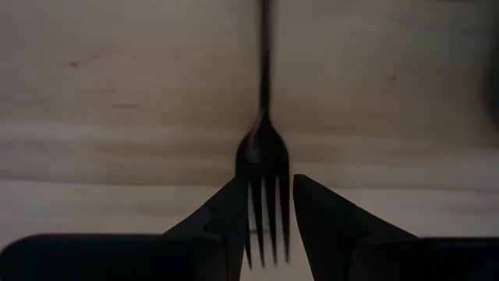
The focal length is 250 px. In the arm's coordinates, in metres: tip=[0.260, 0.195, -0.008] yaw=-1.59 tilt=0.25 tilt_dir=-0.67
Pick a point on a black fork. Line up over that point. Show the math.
Black fork: at (265, 156)
Where the gripper would land: (270, 181)
Offset right in the image ~ -0.002 m
Offset up in the image ~ 0.013 m
Image right, in the arm's axes = (cos(yaw), sin(yaw)) = (cos(-1.59), sin(-1.59)) = (-0.019, -1.000)
Image up, in the arm's axes = (-sin(yaw), cos(yaw)) = (1.000, -0.019)
Move = offset right * image right + offset up * image up = -0.002 * (-0.019, -1.000) + 0.013 * (1.000, -0.019) = (0.013, 0.002) m
Target = tip + move = (0.260, 0.195) + (0.013, 0.002) = (0.273, 0.197) m
Distance to move = sqrt(0.013**2 + 0.002**2) = 0.013 m
Already lined up (within 0.02 m)? 0.013 < 0.02, so yes
